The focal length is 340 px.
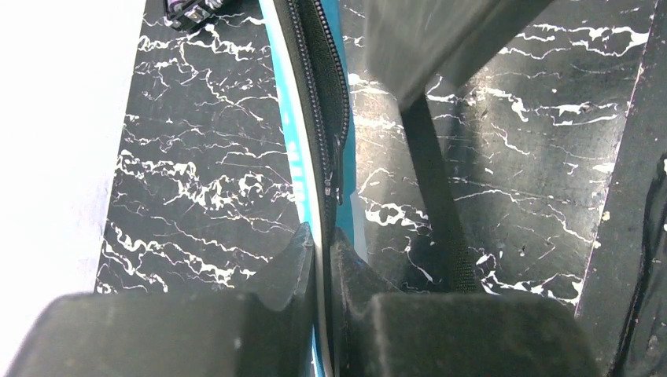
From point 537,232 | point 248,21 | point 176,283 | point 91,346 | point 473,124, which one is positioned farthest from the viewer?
point 176,283

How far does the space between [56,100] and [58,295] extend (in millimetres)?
336

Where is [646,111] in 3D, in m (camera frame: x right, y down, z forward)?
(0.252, -0.064, 0.267)

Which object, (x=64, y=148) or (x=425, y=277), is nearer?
(x=425, y=277)

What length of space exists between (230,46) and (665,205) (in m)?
0.51

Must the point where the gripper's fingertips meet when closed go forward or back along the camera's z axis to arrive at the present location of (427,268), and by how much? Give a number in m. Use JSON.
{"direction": "forward", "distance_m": 0.191}

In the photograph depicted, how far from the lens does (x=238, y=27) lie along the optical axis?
19.16 inches

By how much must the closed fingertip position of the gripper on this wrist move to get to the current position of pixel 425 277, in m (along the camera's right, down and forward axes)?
(0.101, 0.068, 0.192)

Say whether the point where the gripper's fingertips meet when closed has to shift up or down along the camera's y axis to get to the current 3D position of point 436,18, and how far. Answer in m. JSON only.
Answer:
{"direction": "up", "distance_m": 0.050}

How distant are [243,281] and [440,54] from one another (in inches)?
17.23

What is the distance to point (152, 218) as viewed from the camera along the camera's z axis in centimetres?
55.9

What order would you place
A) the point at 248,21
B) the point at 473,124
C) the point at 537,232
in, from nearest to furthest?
1. the point at 537,232
2. the point at 473,124
3. the point at 248,21

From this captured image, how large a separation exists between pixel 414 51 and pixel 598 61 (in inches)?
12.20

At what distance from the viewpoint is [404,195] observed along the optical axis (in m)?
0.36

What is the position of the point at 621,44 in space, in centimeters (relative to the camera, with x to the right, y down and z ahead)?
(24.0, -12.1, 27.5)

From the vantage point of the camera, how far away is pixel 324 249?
116 millimetres

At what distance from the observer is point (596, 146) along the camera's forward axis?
28.0 cm

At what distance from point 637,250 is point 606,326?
0.219ft

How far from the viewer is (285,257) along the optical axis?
0.10 metres

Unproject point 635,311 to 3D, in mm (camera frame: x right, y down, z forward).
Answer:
(244, 95, 267)

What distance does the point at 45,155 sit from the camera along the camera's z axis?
538 millimetres

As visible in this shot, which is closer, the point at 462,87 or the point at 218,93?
the point at 462,87

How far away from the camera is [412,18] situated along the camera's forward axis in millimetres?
67

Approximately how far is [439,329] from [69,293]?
30.13 inches

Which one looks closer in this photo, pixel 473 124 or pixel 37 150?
pixel 473 124

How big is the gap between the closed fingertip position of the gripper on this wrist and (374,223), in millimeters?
228

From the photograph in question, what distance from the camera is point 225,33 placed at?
49.9 centimetres
